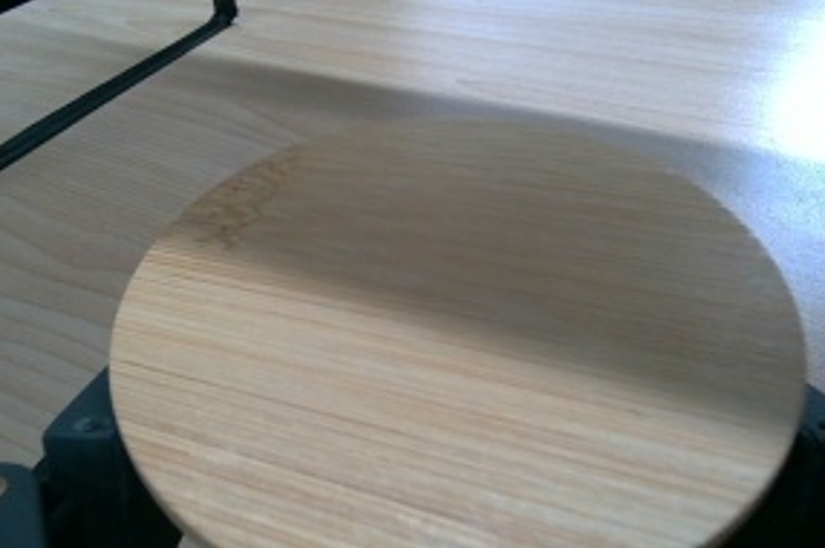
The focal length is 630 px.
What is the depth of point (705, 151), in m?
0.225
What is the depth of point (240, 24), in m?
0.351
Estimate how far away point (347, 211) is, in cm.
6.9
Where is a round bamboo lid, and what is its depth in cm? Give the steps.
Location: (457, 361)
Edge pixels: (113, 392), (803, 392)
Size in the image = 803 - 113 = 690 px
Actual size ≈ 5.6 cm
Distance from the camera = focal length · actual size / size in the image = 630 · 5.6 / 690 = 5.1 cm
